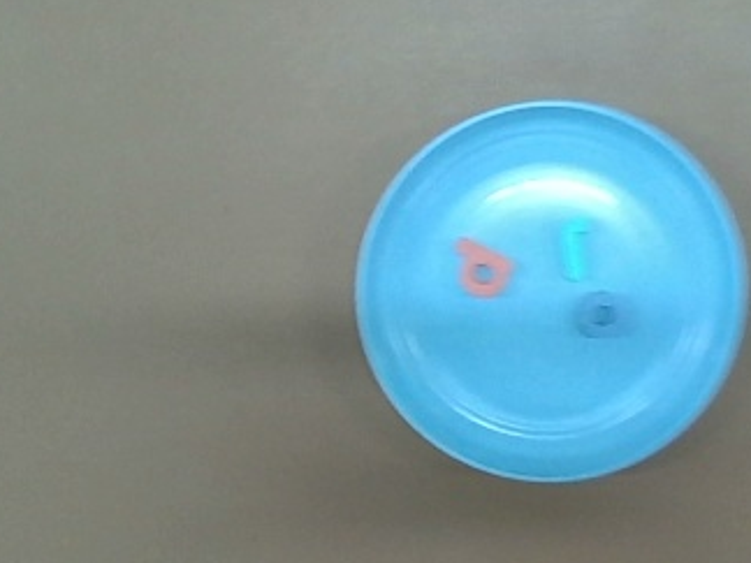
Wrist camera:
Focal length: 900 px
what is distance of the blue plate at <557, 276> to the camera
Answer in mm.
474 mm.
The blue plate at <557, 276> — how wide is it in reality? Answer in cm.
19.9 cm.
